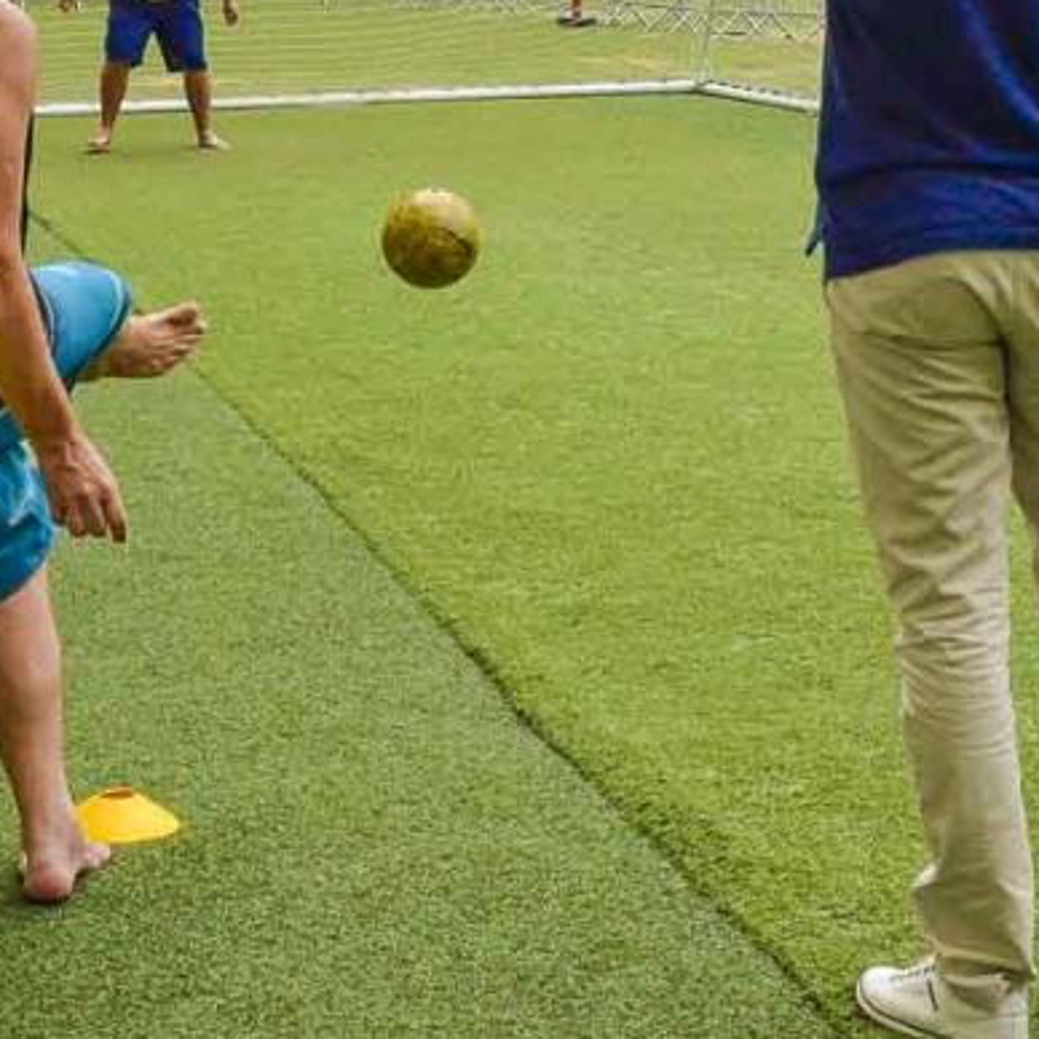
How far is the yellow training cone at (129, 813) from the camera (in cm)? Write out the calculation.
Opposite edges: (81, 823), (178, 816)
Actual span ~ 15.9 cm
Apparent span = sqrt((178 - 81)**2 + (823 - 816)**2) = 97 px
Focal length ~ 2840 px
Depth = focal length * actual span / apparent span = 2840 * 15.9 / 97 = 465.5 cm
